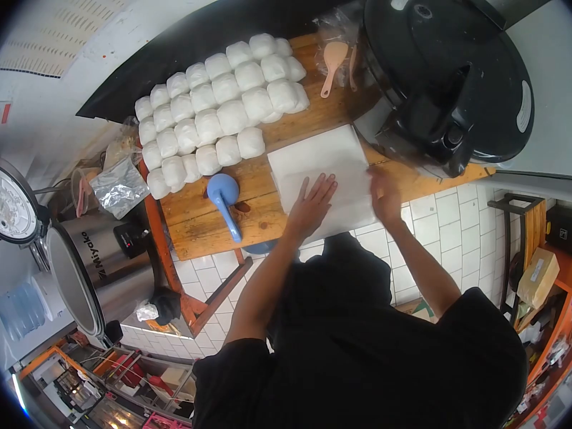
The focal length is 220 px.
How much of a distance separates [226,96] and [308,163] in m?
0.31

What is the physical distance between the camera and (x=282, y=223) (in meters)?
0.65

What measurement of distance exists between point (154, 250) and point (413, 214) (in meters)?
1.50

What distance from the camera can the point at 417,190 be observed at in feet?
1.84

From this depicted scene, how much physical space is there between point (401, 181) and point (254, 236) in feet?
1.53

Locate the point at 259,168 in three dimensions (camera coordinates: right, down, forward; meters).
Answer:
(-0.079, -0.134, 0.635)

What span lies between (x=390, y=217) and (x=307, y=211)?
20.7 cm

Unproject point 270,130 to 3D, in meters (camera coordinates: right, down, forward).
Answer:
(-0.048, -0.241, 0.603)

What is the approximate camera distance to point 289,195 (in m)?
0.63

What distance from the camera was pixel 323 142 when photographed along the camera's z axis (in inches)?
23.23

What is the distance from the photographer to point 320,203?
565 millimetres

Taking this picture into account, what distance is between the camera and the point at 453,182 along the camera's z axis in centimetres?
55.2

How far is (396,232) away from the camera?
1.501ft

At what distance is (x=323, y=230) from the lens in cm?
63.1

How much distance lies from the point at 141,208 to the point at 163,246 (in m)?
0.16

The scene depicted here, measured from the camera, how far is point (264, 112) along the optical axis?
534 mm

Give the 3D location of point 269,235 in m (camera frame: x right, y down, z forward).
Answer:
(-0.050, 0.060, 0.648)

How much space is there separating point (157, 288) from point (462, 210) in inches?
68.44
